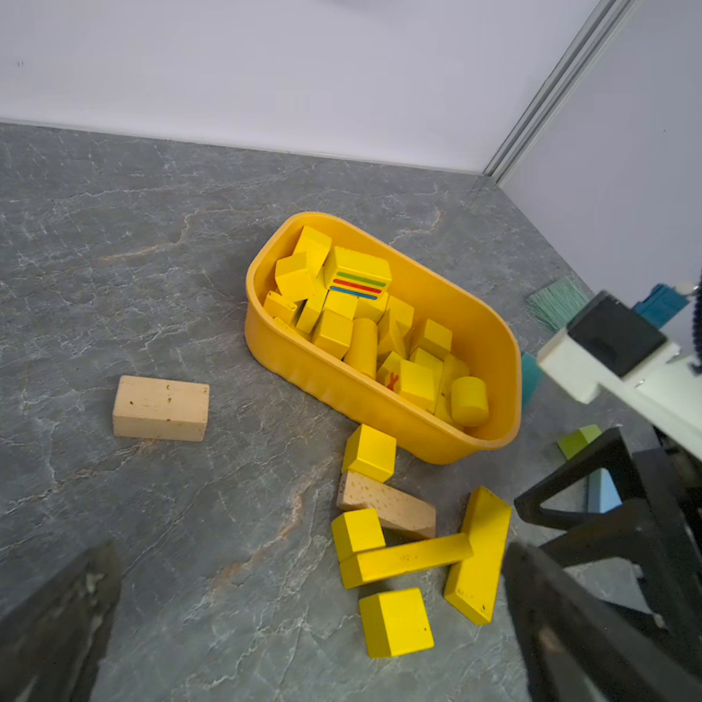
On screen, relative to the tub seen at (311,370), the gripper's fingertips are lower.
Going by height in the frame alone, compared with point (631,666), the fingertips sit higher.
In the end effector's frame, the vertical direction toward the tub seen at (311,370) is down.
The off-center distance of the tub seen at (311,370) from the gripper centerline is 1.0 cm to the right.
